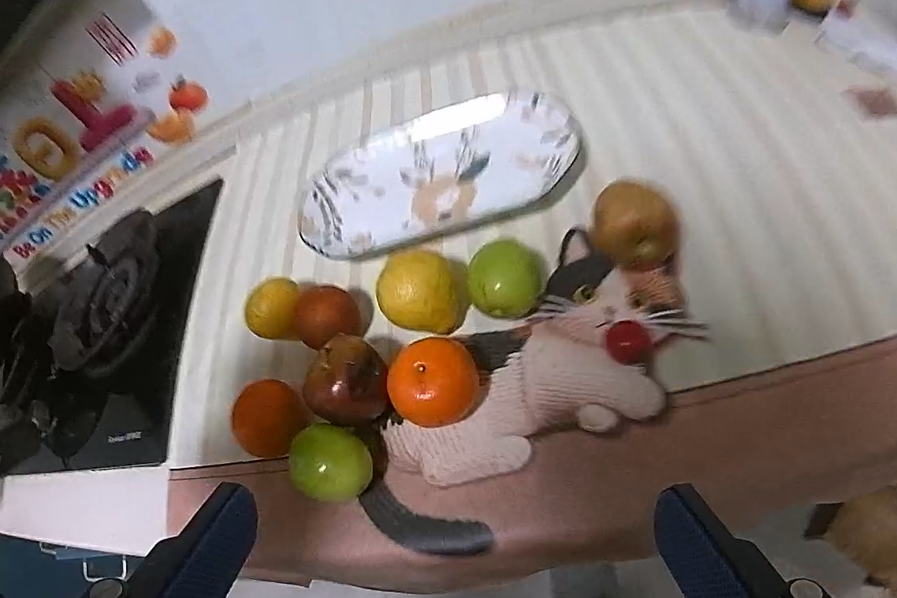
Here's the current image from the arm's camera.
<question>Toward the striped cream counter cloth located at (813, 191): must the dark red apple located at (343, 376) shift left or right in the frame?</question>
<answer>right</answer>
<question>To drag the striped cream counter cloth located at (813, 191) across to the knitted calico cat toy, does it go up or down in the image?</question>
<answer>down</answer>
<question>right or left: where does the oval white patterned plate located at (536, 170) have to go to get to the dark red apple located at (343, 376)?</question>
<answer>left</answer>
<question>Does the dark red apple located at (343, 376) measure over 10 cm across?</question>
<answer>No</answer>
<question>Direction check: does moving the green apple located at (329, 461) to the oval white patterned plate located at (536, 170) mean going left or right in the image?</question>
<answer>right</answer>
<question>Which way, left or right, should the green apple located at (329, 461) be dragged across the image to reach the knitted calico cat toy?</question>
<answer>right</answer>
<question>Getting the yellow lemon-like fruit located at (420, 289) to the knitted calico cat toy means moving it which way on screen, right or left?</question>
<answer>right</answer>
